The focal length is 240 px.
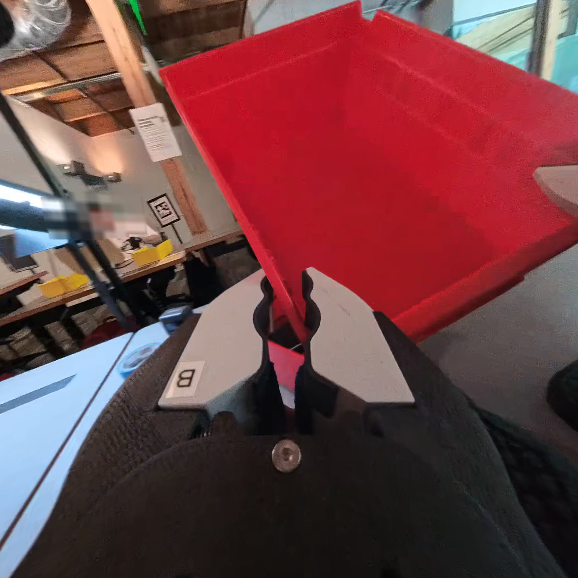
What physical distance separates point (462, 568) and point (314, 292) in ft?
0.265

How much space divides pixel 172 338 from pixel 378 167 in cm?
27.7

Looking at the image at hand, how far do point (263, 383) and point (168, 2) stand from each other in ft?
15.543

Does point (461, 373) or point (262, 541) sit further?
point (461, 373)

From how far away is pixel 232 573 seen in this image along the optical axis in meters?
0.036

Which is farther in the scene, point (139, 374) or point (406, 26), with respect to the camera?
point (406, 26)

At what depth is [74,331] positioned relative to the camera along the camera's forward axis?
6.537 ft

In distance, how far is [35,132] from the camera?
141.42 inches

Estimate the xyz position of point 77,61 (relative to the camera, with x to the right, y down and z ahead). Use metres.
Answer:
(-2.897, -3.112, 3.322)

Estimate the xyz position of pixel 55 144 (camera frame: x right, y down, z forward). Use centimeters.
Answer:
(-380.4, -236.2, 395.1)

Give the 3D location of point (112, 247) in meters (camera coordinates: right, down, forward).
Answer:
(-1.203, -0.282, 1.650)

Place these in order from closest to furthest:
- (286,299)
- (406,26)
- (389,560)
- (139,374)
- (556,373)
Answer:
1. (389,560)
2. (139,374)
3. (286,299)
4. (406,26)
5. (556,373)

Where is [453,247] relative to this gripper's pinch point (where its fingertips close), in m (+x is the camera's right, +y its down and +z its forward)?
(0.150, -0.029, 0.077)

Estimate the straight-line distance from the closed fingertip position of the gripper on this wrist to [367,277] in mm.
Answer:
105

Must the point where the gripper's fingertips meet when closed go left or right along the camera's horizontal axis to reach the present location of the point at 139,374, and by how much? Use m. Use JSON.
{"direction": "left", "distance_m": 0.043}

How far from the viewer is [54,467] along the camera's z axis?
0.355 m

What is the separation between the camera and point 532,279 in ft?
1.445

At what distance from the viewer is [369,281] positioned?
0.715 ft

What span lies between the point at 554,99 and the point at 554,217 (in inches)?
2.90

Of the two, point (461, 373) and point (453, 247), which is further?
point (461, 373)

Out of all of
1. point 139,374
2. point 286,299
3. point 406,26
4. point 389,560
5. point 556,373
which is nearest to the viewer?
point 389,560

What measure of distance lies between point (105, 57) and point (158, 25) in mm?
930

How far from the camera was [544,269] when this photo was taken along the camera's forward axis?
45.4 centimetres

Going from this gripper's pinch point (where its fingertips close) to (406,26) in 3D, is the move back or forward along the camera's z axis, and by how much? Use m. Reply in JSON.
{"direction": "forward", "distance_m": 0.065}

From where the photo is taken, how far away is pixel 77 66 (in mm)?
3373

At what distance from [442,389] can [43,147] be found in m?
5.651

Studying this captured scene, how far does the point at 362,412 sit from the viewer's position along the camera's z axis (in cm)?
6.2
